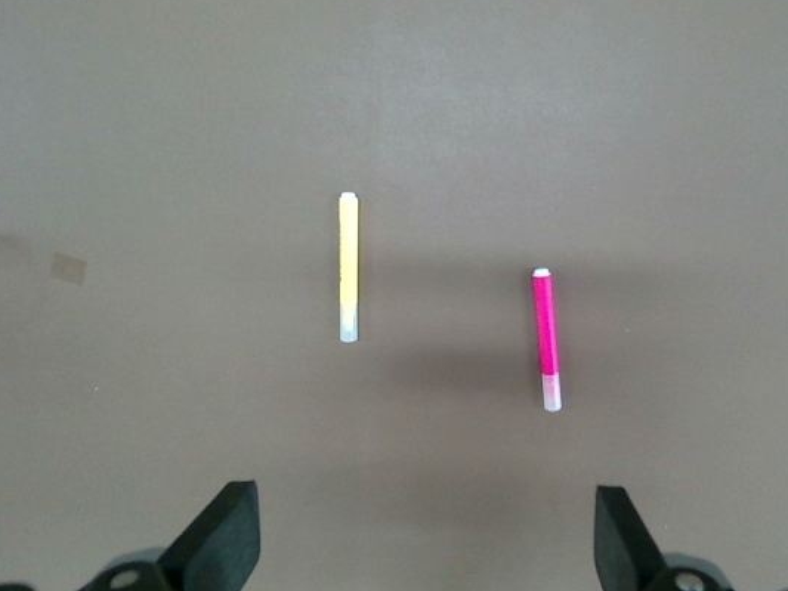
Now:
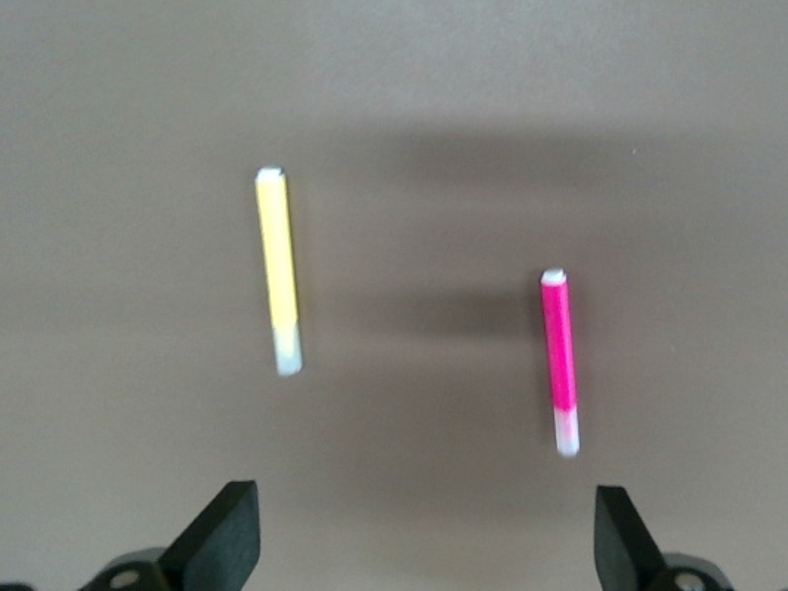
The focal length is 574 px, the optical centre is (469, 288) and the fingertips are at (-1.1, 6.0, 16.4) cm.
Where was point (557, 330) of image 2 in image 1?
[544, 313]
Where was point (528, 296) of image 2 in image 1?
[523, 287]
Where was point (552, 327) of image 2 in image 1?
[540, 310]
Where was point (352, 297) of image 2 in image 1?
[398, 288]
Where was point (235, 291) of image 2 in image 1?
[315, 279]
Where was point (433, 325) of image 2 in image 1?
[454, 309]
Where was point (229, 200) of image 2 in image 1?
[317, 213]
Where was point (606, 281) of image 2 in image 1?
[580, 278]
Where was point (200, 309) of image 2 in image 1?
[287, 292]
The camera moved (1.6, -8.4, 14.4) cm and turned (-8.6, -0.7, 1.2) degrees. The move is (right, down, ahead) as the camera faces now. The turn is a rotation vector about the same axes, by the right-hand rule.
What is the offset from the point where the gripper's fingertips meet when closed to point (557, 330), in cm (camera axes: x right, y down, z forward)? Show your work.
Same point in image 1: (544, 313)
Lens distortion: small
With the camera's turn undone = (544, 313) rotated by (8.6, 0.7, -1.2) degrees = (551, 225)
Shift in y = 225 - 330 = -105 px
Pixels from centre = 225 - 288 = -63 px
Depth = (focal length * move down - pixels from centre * move ahead) / shift = (574 * (-8.4) - (-63) * 14.4) / (-105) = (-4821.6 - (-907.2)) / (-105) = -3914.4 / (-105) = 37.3 cm
Right of the camera = (x - centre x) * depth / focal length = (557 - 469) * 37.3 / 574 = 5.7 cm
Down from the camera = (y - centre y) * depth / focal length = (330 - 288) * 37.3 / 574 = 2.7 cm
From the fingertips = (right, down, depth) - fingertips = (5.7, 2.7, 37.3) - (-1.1, 6.0, 16.4) = (6.8, -3.3, 20.9) cm
Is that point where the fingertips would close? no
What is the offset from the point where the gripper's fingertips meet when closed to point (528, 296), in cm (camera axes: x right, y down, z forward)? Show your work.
Same point in image 1: (523, 287)
Lens distortion: small
With the camera's turn undone = (523, 287) rotated by (8.6, 0.7, -1.2) degrees = (530, 199)
Shift in y = 199 - 296 = -97 px
Pixels from centre = 199 - 288 = -89 px
Depth = (focal length * move down - pixels from centre * move ahead) / shift = (574 * (-8.4) - (-89) * 14.4) / (-97) = (-4821.6 - (-1281.6)) / (-97) = -3540 / (-97) = 36.5 cm
Right of the camera = (x - centre x) * depth / focal length = (528 - 469) * 36.5 / 574 = 3.8 cm
Down from the camera = (y - centre y) * depth / focal length = (296 - 288) * 36.5 / 574 = 0.5 cm
From the fingertips = (right, down, depth) - fingertips = (3.8, 0.5, 36.5) - (-1.1, 6.0, 16.4) = (4.9, -5.5, 20.1) cm
Is that point where the fingertips would close? no
